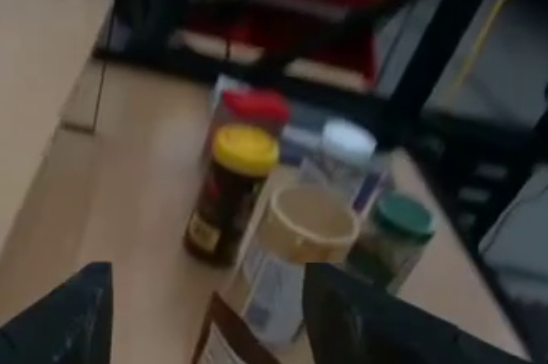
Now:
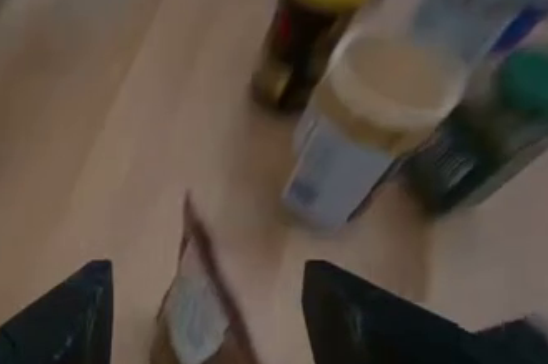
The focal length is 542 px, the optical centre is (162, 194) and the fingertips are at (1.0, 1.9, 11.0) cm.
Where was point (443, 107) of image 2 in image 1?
[353, 232]
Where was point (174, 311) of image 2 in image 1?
out of view
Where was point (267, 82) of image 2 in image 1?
[199, 238]
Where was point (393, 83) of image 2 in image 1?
[316, 219]
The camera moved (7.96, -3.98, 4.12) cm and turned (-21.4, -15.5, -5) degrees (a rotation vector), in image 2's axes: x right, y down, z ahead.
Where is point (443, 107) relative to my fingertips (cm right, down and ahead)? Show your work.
Match in image 1: (353, 232)
Lens distortion: small
Without the rotation = (353, 232) rotated by (21.4, 15.5, 5) degrees = (560, 41)
Parallax in x = 560 - 443 = 117 px
Pixels from centre = 560 - 162 = 398 px
Depth = (focal length * move right - pixels from centre * move ahead) / parallax = (542 * 7.96 - 398 * 4.12) / 117 = (4314.32 - 1639.76) / 117 = 2674.56 / 117 = 22.9 cm
Right of the camera ≈ 12.1 cm
Down from the camera ≈ -3.7 cm
From the fingertips = (right, down, depth) - fingertips = (12.1, -3.7, 22.9) - (1.0, 1.9, 11.0) = (11.1, -5.6, 11.9) cm
If I closed now, would that point be between the fingertips? no
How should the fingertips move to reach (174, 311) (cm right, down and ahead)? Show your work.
Match in image 1: out of view, so can't triangulate
Depth by eye ≈ 20.3 cm
Right of the camera = (x - centre x) * depth / focal length = (174 - 162) * 20.3 / 542 = 0.4 cm
Down from the camera = (y - centre y) * depth / focal length = (311 - 194) * 20.3 / 542 = 4.4 cm
From the fingertips = (right, down, depth) - fingertips = (0.4, 4.4, 20.3) - (1.0, 1.9, 11.0) = (-0.6, 2.5, 9.3) cm
If I closed now, would that point be between the fingertips? no
